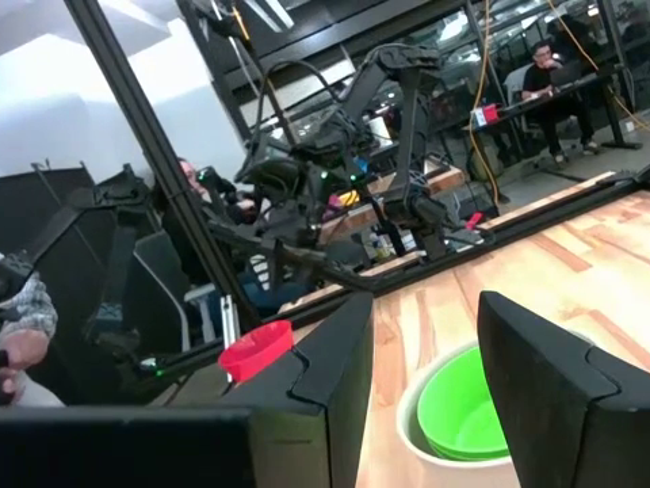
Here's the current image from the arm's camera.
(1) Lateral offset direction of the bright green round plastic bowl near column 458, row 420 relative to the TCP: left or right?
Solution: right
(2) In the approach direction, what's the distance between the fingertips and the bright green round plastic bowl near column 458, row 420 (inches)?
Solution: 6.7
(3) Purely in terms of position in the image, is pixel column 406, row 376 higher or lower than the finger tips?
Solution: lower
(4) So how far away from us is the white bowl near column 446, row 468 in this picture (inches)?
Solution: 10.4
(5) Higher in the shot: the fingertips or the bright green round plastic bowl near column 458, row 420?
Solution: the fingertips
